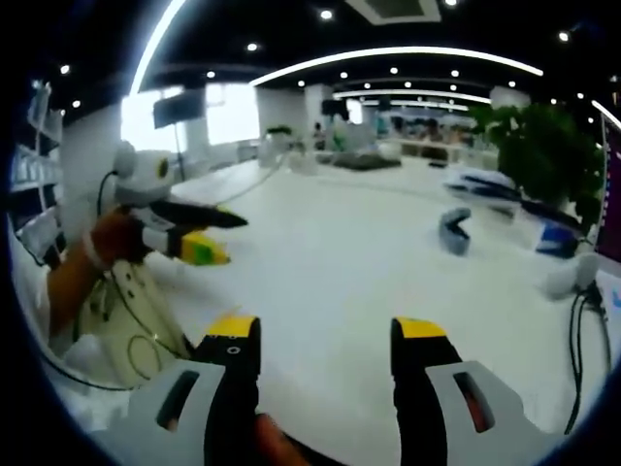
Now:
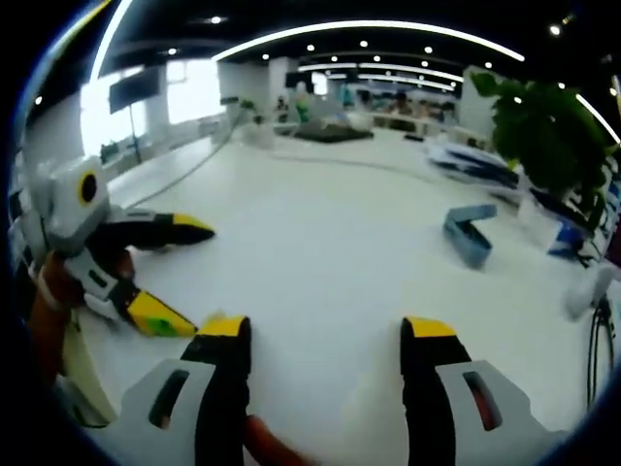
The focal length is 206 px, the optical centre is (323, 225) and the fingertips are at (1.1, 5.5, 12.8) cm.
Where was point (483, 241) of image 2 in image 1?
[465, 237]
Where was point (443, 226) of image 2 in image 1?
[438, 231]
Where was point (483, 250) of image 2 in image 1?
[465, 244]
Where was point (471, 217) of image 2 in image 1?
[455, 219]
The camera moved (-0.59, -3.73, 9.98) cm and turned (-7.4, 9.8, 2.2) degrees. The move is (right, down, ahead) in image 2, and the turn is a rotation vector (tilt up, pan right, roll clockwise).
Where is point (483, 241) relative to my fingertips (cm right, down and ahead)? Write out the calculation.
In image 1: (465, 237)
Lens distortion: too large to triangulate
Depth by eye ≈ 15.2 cm
Right of the camera ≈ 15.3 cm
Down from the camera ≈ 1.5 cm
From the fingertips = (right, down, depth) - fingertips = (15.3, 1.5, 15.2) - (1.1, 5.5, 12.8) = (14.2, -4.0, 2.4) cm
If I closed now, would that point be between the fingertips? no
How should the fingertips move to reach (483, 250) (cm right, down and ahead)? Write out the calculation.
In image 1: (465, 244)
Lens distortion: too large to triangulate
Depth by eye ≈ 14.3 cm
Right of the camera ≈ 14.5 cm
Down from the camera ≈ 2.3 cm
From the fingertips = (right, down, depth) - fingertips = (14.5, 2.3, 14.3) - (1.1, 5.5, 12.8) = (13.4, -3.2, 1.5) cm
If I closed now, would that point be between the fingertips? no
